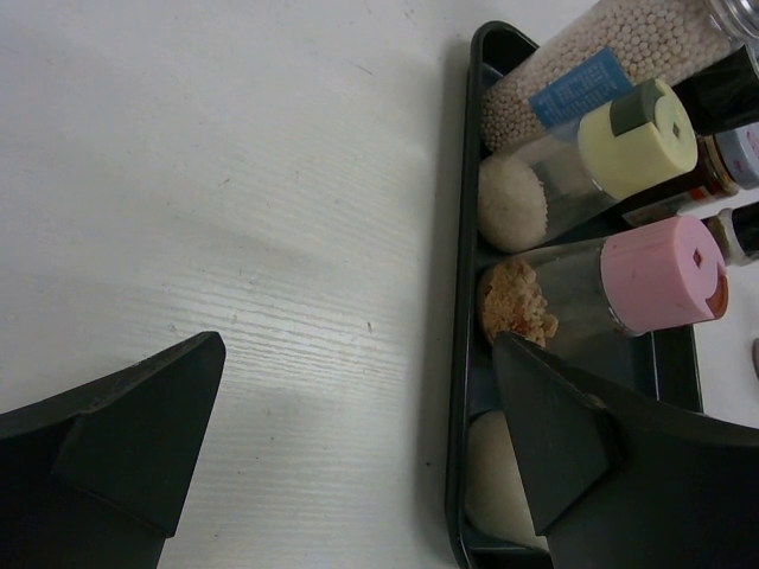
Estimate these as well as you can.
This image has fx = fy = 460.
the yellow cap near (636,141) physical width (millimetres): 56
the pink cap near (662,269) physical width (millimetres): 55
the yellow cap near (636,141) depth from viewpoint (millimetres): 204
